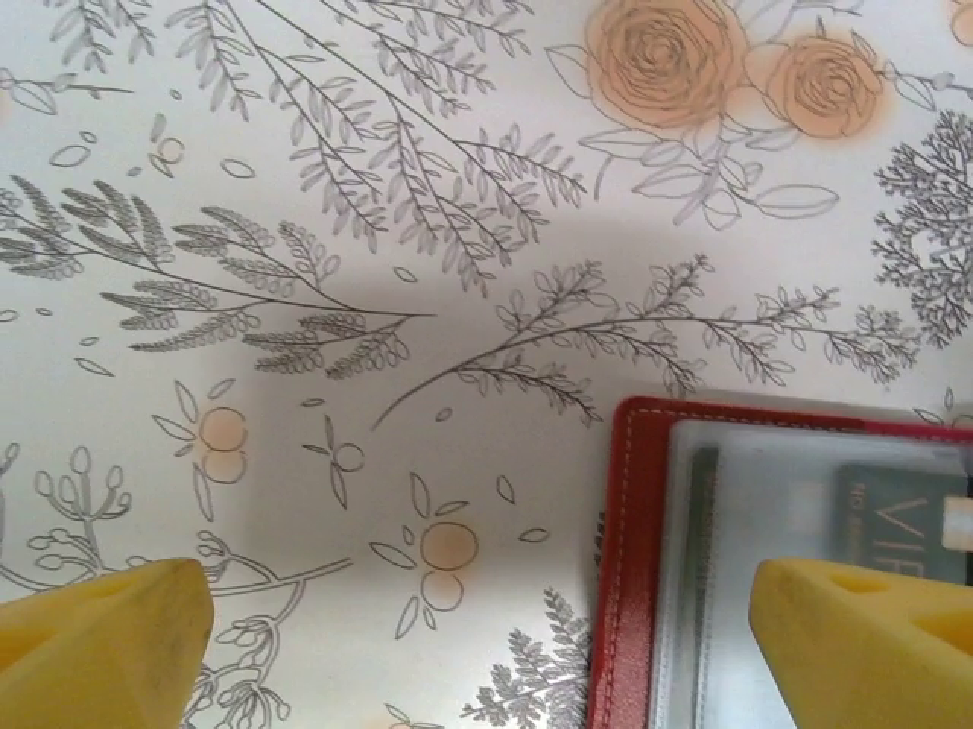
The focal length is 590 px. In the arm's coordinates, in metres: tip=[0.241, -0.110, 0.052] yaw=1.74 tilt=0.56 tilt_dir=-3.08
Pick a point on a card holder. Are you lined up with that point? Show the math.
Card holder: pixel (627, 562)
Spot straight below the gripper: (490, 535)
Gap right in the image ≈ 0.030 m
Gap up in the image ≈ -0.007 m
Image right, in the arm's axes = (cos(yaw), sin(yaw)) = (cos(1.74), sin(1.74)) = (-0.168, 0.986)
Image up, in the arm's axes = (-sin(yaw), cos(yaw)) = (-0.986, -0.168)
Move = gap right * image right + gap up * image up = 0.030 * (-0.168, 0.986) + (-0.007) * (-0.986, -0.168) = (0.002, 0.031) m
Target = tip + move = (0.241, -0.110) + (0.002, 0.031) = (0.243, -0.079) m
Length of the move = sqrt(0.002^2 + 0.031^2) = 0.031 m
Lined up (within 0.02 m)? 0.031 >= 0.02, so no
